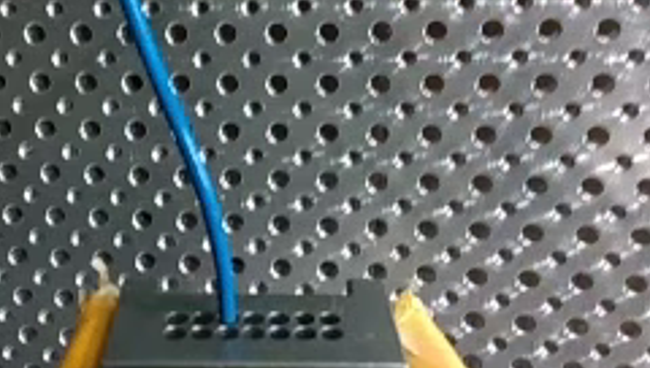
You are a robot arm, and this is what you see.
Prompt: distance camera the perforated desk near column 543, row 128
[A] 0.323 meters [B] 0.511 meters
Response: [A] 0.323 meters

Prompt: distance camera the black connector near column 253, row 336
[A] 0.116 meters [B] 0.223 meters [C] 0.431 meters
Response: [A] 0.116 meters

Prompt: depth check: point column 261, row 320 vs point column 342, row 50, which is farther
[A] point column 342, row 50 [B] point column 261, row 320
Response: [A] point column 342, row 50

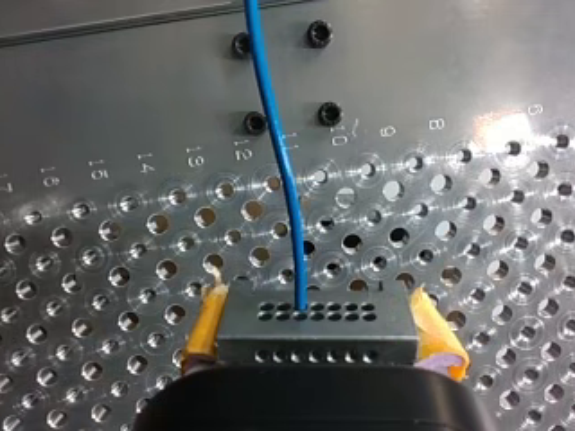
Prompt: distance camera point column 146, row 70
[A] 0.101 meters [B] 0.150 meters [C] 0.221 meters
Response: [C] 0.221 meters

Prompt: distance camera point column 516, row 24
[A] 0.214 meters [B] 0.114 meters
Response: [A] 0.214 meters

